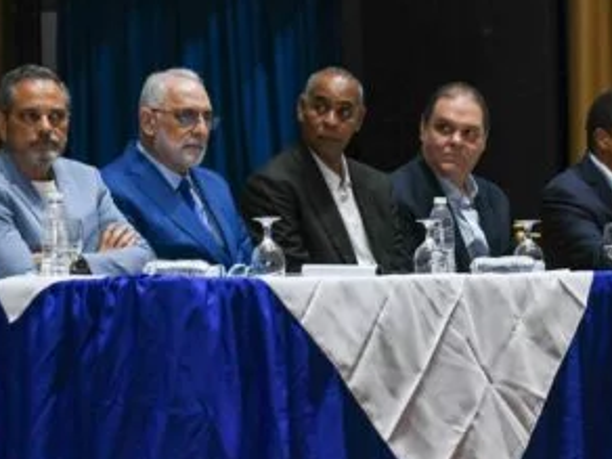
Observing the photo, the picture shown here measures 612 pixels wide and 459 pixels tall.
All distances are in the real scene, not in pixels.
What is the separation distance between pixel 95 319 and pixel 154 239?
1594mm

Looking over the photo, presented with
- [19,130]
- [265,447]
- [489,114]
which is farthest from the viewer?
[489,114]

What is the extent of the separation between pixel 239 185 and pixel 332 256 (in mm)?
3715

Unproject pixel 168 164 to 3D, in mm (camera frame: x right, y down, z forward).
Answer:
(-334, -158, 8018)

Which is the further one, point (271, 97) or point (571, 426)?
point (271, 97)

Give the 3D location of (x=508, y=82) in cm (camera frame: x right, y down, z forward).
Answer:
(68, -49, 1107)

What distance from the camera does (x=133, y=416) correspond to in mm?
6243

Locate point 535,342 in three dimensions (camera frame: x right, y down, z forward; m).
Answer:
(0.48, 0.24, 6.84)

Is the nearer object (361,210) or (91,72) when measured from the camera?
(361,210)

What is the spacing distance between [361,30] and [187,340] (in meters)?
5.07

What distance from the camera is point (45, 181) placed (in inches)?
298

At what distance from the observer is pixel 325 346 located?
21.0ft

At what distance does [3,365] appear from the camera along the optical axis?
6393mm

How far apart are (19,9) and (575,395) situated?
18.0 feet

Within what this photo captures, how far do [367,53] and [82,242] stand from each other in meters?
3.94

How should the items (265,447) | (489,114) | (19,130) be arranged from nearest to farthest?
(265,447), (19,130), (489,114)

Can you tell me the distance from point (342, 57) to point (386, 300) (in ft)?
16.7

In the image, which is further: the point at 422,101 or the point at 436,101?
the point at 422,101

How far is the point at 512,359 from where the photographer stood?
22.3ft

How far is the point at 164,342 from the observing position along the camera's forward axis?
6217 mm

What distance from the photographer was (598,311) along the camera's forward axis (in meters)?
7.02

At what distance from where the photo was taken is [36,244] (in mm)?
7466

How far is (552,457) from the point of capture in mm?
6938
